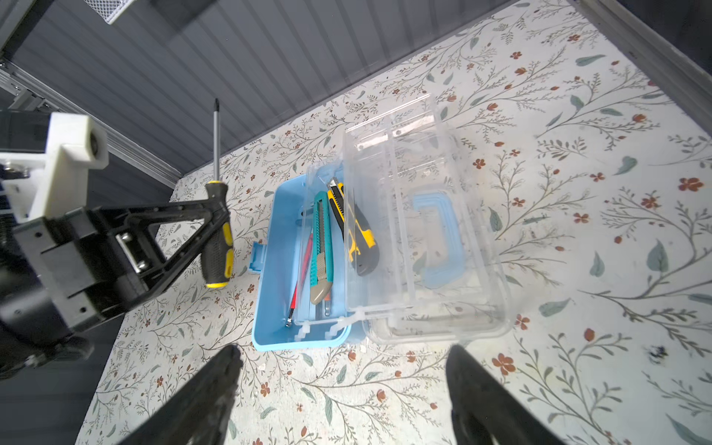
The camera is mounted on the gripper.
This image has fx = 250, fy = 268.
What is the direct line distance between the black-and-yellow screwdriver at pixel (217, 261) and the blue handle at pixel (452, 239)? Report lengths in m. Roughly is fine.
0.29 metres

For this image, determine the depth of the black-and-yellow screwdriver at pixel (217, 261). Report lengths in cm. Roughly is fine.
21 centimetres

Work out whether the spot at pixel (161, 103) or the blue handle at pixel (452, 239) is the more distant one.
the spot at pixel (161, 103)

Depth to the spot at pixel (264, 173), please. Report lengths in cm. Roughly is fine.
64 centimetres

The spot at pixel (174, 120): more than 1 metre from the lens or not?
no

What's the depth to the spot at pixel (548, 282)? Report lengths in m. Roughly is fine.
0.28 metres

